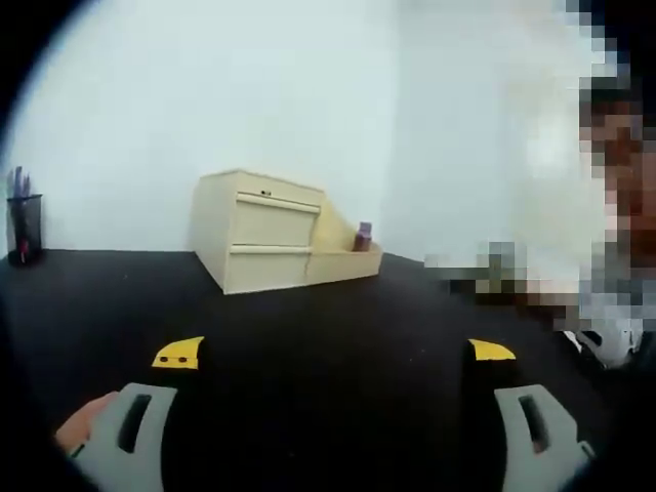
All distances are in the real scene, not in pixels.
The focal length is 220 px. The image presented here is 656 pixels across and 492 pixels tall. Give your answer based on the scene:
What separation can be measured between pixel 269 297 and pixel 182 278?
0.126 m

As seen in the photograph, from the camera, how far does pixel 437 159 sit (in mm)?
734

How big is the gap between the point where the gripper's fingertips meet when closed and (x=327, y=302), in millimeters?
158

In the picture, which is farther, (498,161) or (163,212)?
(498,161)

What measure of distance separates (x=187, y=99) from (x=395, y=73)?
91.2cm

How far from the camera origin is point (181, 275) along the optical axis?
0.251 metres

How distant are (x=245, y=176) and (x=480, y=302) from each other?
479 mm

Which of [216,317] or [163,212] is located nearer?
[216,317]

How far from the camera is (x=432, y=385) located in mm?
133

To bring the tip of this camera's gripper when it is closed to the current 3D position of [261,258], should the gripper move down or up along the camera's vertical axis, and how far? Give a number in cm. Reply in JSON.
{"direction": "up", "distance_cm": 3.5}

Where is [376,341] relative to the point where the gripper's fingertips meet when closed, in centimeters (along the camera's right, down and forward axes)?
(4.6, 4.5, 7.5)

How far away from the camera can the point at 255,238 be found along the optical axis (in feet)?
0.824

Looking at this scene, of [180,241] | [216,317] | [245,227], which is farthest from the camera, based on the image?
[180,241]

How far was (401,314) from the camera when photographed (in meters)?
0.279

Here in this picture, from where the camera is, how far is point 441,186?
28.86 inches

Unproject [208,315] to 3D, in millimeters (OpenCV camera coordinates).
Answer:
(-122, 68, 181)

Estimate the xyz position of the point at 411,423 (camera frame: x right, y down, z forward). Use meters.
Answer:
(0.049, 0.110, 0.095)

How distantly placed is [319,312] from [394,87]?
99.3 centimetres

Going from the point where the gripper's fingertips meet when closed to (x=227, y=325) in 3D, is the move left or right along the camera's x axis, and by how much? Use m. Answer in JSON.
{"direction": "left", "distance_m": 0.095}

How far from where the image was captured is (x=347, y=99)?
0.580 m

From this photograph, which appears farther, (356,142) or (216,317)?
(356,142)

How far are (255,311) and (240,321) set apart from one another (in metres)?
0.030

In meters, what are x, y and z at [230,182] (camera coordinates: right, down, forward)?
(-0.119, -0.074, 0.226)

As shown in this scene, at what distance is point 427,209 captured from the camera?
2.537ft

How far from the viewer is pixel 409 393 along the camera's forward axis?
0.126 meters

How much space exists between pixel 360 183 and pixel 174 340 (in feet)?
2.299

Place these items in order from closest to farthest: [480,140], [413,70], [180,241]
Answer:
[180,241] < [480,140] < [413,70]
